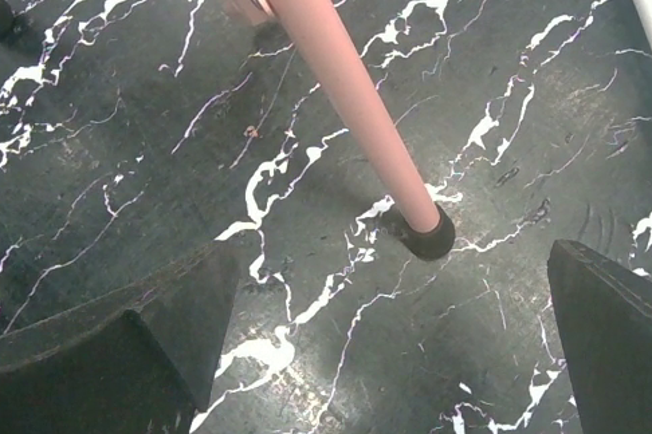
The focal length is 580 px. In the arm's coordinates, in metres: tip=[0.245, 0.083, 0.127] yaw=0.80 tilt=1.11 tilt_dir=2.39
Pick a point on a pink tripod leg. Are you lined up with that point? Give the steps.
Pink tripod leg: at (297, 10)
Where the gripper would land if lowered straight down: (399, 280)
Error right in the image ≈ -0.020 m
Error up in the image ≈ 0.050 m
Image right, in the arm's axes = (cos(yaw), sin(yaw)) = (cos(0.80), sin(0.80)) = (0.697, 0.717)
Image up, in the arm's axes = (-sin(yaw), cos(yaw)) = (-0.717, 0.697)
Move = error right × image right + error up × image up = -0.020 × (0.697, 0.717) + 0.050 × (-0.717, 0.697) = (-0.050, 0.021) m
Target = tip + move = (0.245, 0.083) + (-0.050, 0.021) = (0.195, 0.104) m
Distance to move = √((-0.050)² + 0.021²) = 0.054 m
Lined up (within 0.02 m)? 0.054 ≥ 0.02, so no
